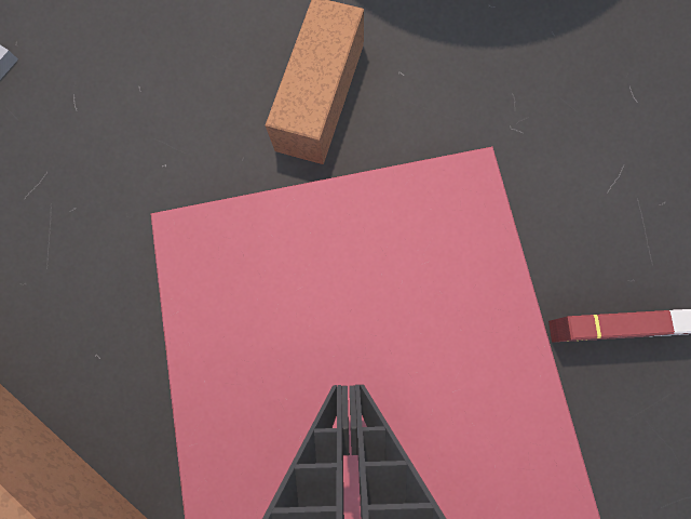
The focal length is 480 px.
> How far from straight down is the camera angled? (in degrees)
13
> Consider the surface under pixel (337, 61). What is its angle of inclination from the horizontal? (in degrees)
1
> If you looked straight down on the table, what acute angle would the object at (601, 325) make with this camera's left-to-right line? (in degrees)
3
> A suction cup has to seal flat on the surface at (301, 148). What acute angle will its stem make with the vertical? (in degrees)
90
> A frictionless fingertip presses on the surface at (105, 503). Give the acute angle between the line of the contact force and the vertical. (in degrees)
90
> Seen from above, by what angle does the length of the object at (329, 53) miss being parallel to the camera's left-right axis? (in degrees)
73
